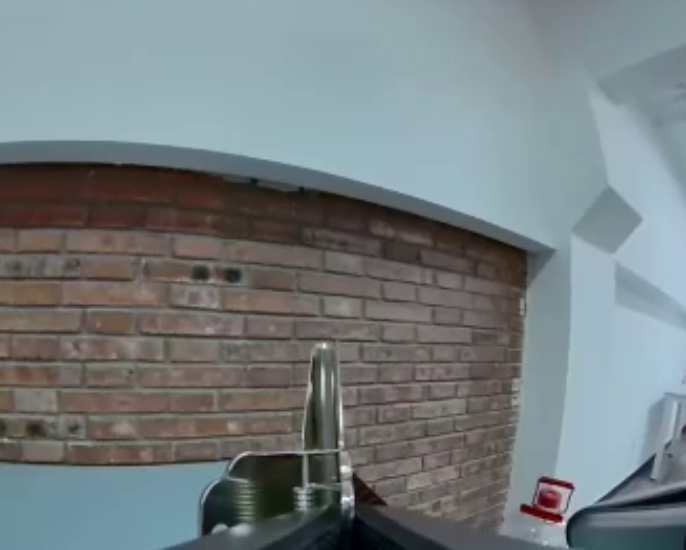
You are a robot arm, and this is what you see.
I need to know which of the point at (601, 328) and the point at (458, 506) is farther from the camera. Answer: The point at (601, 328) is further away.
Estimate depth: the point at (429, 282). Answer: Roughly 37.1 inches from the viewpoint.
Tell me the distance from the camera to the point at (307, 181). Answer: Estimated at 29.4 inches.
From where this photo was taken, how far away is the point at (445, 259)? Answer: It's 38.7 inches away.
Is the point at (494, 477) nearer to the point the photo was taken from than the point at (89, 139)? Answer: nope
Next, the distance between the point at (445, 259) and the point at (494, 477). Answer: ~33.6 inches
